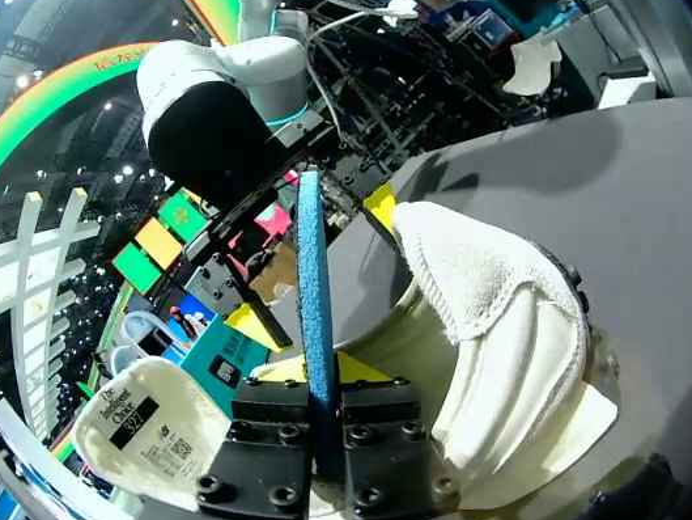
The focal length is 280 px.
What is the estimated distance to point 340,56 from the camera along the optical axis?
152.9 cm

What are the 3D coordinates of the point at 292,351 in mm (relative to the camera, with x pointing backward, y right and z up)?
(-463, -93, -161)

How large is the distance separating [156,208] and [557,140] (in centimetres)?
823.6

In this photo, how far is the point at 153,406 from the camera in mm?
102

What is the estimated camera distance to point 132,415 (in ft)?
0.30

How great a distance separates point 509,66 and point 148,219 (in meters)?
8.51

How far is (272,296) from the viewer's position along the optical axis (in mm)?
3027

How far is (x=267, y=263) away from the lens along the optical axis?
3036 mm

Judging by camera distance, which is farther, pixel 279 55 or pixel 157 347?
pixel 157 347

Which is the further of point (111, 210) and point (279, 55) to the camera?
point (111, 210)

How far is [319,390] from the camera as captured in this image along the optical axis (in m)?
0.08

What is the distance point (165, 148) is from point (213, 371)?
1.276 feet

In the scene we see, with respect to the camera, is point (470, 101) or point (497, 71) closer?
point (470, 101)

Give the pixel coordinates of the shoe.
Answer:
[492,333]

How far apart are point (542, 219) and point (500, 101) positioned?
297.9 centimetres

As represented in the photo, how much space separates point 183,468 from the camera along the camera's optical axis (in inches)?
3.77

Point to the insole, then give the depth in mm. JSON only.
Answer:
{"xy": [311, 266], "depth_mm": 91}

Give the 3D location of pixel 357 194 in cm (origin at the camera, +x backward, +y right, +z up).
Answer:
(-16.1, 0.7, 3.9)

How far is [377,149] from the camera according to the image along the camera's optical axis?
2.09m
